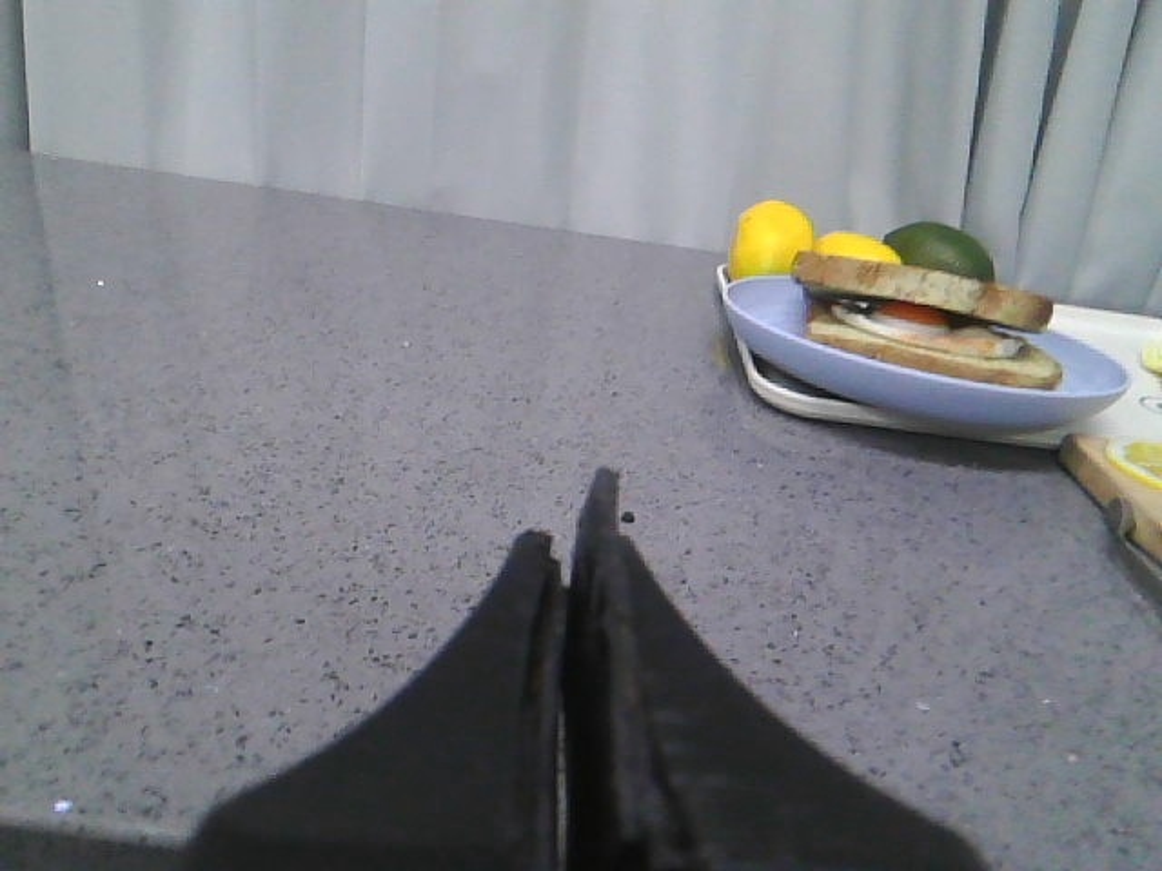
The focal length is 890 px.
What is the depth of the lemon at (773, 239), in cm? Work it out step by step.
True size ≈ 5.7 cm
Edge pixels: (732, 239), (812, 239)
Size in the image = 812 − 732 = 80 px
Depth = focal length × true size / size in the image = 890 × 5.7 / 80 = 63.4 cm
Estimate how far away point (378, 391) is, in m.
0.444
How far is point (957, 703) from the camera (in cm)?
28.6
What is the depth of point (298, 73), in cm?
74.3
